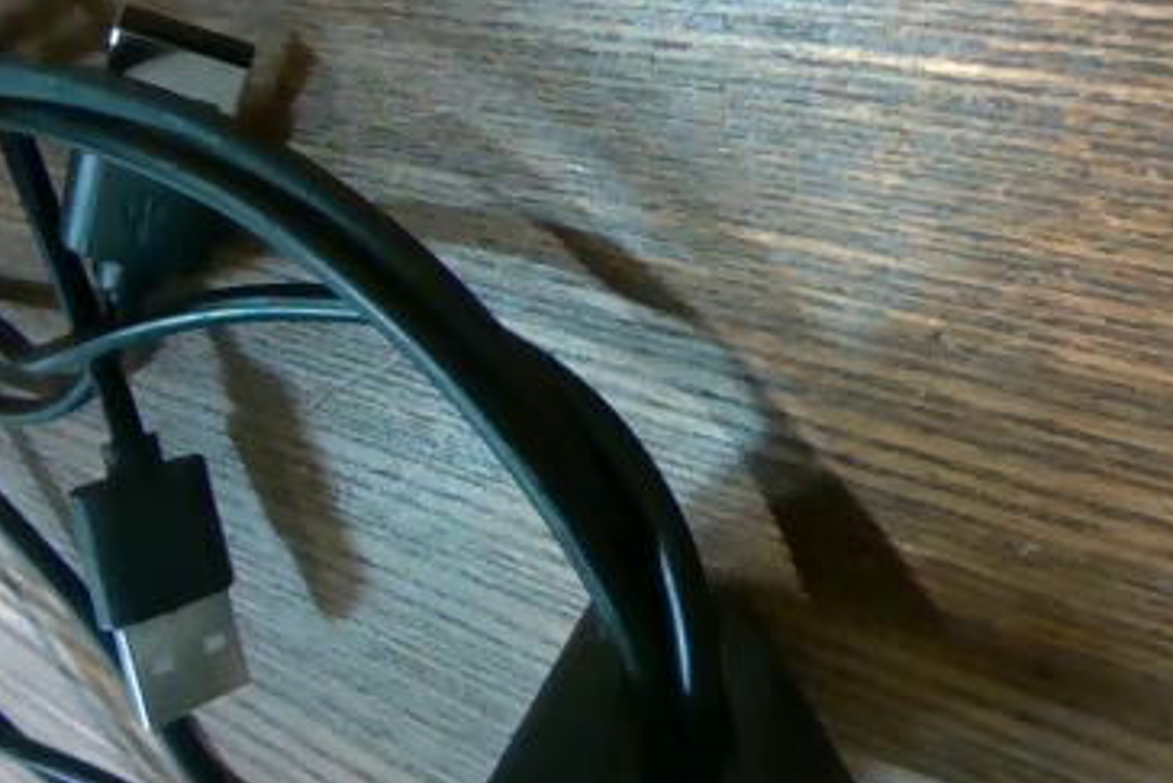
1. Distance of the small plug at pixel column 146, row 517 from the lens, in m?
0.118 m
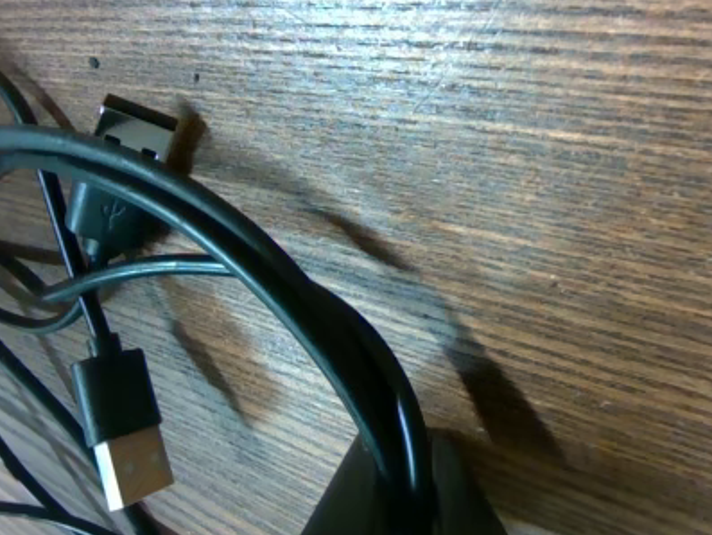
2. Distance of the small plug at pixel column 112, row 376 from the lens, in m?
0.115 m
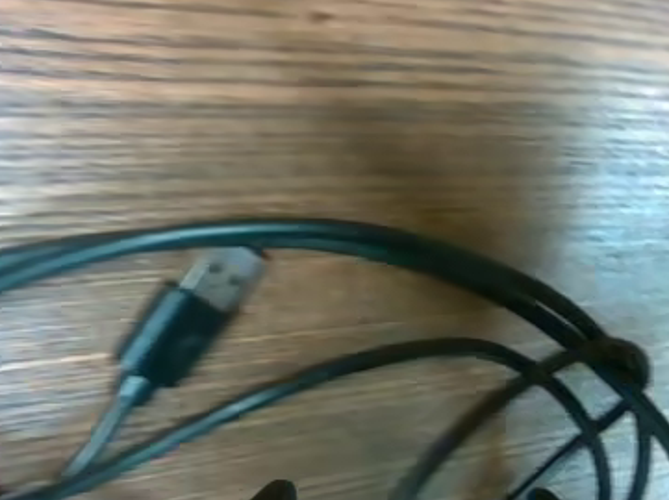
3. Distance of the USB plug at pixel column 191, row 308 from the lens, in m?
0.115 m
